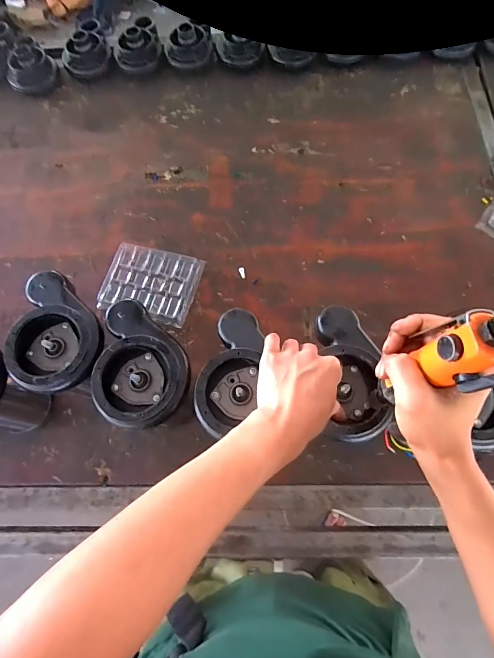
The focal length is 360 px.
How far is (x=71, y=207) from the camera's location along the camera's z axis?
0.828 metres

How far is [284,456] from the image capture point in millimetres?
314

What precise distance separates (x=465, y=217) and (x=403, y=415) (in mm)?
631

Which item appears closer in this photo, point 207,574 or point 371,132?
point 207,574

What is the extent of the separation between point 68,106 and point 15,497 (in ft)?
3.059

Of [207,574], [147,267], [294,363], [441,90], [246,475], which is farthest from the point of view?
[441,90]

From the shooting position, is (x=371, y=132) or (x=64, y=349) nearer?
(x=64, y=349)

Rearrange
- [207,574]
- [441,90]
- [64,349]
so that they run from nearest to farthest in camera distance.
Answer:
1. [64,349]
2. [207,574]
3. [441,90]

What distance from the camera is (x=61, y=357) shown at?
1.608ft

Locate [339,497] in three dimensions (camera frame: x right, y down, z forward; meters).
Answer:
(0.143, 0.263, 0.564)

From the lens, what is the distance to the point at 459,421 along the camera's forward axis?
29.2cm

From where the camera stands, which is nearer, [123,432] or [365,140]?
[123,432]

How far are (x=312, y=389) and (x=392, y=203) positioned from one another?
0.576 metres

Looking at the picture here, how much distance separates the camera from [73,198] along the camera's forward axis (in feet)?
2.747

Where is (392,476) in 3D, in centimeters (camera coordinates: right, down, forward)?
(23.3, 23.6, 57.7)

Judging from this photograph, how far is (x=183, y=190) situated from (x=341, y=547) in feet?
2.408

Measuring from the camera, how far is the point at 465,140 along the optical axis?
2.693ft

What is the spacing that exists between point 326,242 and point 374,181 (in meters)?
0.192

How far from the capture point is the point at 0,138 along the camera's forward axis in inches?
33.76

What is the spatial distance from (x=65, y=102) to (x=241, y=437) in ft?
3.410

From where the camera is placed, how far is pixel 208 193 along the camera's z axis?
31.11 inches

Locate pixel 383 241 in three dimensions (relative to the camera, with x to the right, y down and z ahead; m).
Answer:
(0.276, -0.177, 0.733)

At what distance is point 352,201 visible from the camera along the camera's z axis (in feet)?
2.543
